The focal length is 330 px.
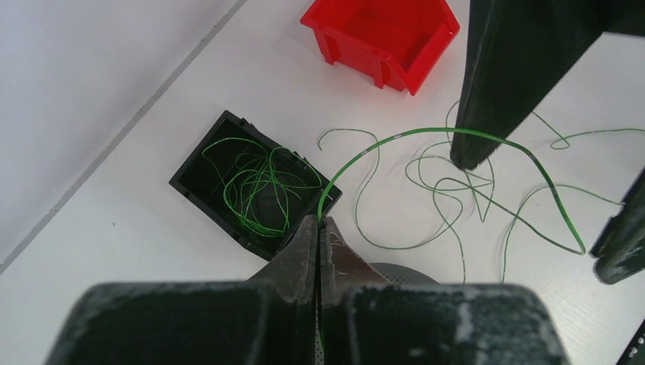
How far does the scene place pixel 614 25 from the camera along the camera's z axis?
125 mm

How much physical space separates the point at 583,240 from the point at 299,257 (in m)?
0.412

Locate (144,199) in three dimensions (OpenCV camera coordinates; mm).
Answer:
(-279, 27, 514)

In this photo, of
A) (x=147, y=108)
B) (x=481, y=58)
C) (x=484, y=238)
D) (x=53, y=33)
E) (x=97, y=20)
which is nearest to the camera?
(x=481, y=58)

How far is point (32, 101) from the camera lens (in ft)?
1.483

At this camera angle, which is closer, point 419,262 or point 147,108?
point 419,262

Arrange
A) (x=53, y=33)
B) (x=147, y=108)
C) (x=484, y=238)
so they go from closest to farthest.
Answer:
(x=484, y=238) → (x=53, y=33) → (x=147, y=108)

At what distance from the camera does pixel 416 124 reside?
454 millimetres

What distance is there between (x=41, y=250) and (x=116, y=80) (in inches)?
11.87

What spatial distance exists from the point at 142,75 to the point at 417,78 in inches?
17.64

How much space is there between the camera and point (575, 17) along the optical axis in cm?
11.8

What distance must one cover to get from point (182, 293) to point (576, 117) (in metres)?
0.513

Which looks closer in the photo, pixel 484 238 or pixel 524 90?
pixel 524 90

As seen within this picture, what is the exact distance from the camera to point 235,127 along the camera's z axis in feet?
1.399

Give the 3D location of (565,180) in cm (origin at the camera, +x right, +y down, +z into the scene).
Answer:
(29.3, -0.2, 39.1)

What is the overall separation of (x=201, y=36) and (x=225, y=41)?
52mm

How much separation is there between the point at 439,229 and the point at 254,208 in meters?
0.247

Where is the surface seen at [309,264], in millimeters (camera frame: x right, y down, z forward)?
(-3, 22, 89)

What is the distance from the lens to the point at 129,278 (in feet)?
1.572

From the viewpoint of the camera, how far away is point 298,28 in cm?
55.0

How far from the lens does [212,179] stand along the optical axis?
0.467 meters

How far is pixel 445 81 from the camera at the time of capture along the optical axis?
462mm
